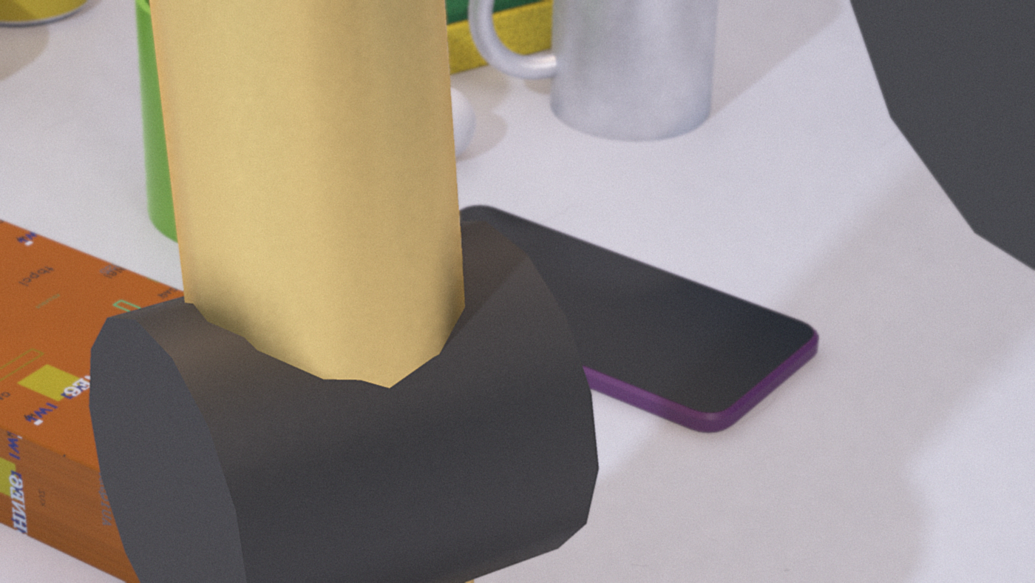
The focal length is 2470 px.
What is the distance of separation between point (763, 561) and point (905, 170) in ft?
0.92

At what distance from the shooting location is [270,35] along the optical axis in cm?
53.7

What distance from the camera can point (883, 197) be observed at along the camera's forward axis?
99.7cm

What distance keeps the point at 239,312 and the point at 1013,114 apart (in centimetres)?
29.8

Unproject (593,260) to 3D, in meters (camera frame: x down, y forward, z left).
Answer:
(-0.012, 0.931, -0.029)

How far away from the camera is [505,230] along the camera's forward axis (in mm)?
950

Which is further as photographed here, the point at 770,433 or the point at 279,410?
the point at 770,433

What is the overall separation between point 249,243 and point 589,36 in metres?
0.48

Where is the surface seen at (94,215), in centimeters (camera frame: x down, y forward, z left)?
(-3.0, 96.9, 16.6)

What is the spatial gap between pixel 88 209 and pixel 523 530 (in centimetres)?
41.8

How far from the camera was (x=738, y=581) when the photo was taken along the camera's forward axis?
777mm

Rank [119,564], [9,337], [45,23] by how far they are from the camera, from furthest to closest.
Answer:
[45,23] > [9,337] > [119,564]

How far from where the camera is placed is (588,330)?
2.913ft

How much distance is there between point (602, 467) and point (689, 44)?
25.3 cm

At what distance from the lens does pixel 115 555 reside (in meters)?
0.77

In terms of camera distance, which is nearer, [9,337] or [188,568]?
[188,568]

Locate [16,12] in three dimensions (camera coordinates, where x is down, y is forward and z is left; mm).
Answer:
(-125, 1108, 225)

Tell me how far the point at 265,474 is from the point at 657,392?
31.5cm

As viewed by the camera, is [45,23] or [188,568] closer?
[188,568]

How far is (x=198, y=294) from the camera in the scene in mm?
578

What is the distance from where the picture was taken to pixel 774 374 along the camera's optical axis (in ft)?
2.84

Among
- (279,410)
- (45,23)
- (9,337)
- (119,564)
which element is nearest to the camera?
(279,410)

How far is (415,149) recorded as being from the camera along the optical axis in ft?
1.83
